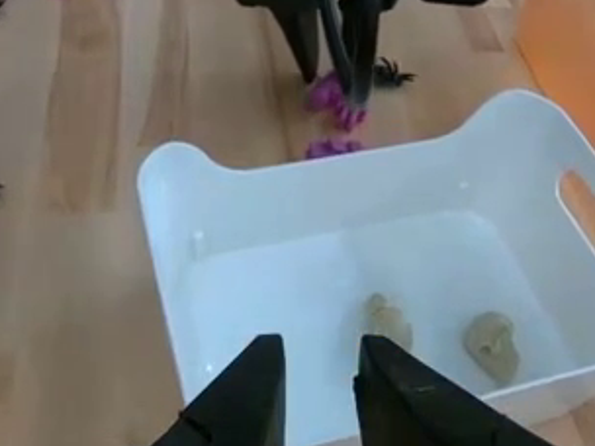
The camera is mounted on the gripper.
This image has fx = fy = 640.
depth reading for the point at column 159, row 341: 0.295 meters.
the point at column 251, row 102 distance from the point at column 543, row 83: 0.195 meters.
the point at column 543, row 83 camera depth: 0.436 meters.
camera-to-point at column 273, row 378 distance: 0.085 meters.
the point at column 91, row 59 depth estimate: 0.417 meters.
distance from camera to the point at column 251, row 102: 0.404 meters.
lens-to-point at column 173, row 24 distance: 0.447 meters.
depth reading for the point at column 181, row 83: 0.409 meters.
